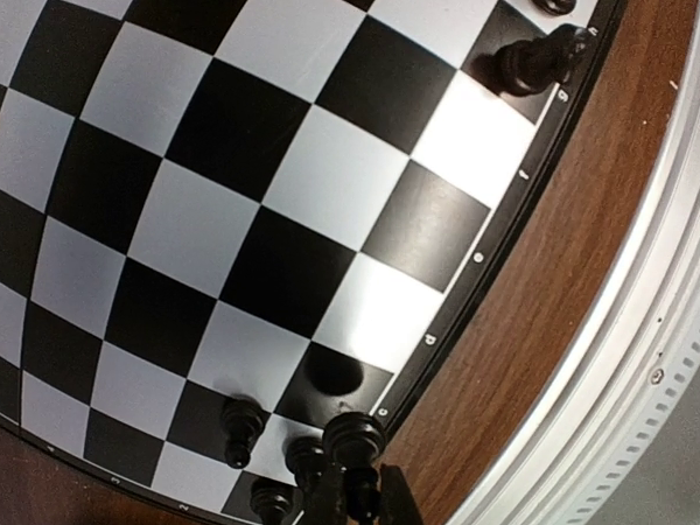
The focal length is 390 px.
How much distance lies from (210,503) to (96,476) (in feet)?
0.170

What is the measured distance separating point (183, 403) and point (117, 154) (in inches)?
3.28

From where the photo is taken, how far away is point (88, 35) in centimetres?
8.6

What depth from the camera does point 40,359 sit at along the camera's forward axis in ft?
0.359

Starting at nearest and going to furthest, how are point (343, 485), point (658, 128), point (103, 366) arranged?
point (343, 485), point (103, 366), point (658, 128)

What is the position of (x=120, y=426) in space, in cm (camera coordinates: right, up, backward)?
(-8.6, -6.0, -12.0)

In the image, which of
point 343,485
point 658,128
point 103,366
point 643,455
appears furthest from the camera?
point 643,455

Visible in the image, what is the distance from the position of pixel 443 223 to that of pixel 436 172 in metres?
0.016

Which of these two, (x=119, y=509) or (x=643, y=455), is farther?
(x=643, y=455)

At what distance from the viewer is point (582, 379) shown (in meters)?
0.164

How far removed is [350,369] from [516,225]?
0.072 m

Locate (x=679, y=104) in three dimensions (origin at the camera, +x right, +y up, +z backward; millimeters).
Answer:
(159, 79, -134)

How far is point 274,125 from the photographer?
10.2 centimetres

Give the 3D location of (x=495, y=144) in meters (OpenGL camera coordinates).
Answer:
(0.044, 0.037, -0.112)

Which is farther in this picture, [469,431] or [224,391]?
[469,431]

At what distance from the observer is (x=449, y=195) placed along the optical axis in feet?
0.375

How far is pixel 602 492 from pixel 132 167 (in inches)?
12.20

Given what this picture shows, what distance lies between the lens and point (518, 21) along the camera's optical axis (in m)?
0.102

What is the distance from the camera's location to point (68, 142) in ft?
0.307

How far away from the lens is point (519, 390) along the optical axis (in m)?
0.160

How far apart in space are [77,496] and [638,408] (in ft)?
1.035

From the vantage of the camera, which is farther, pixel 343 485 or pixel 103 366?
pixel 103 366

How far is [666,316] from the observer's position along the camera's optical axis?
0.532 feet
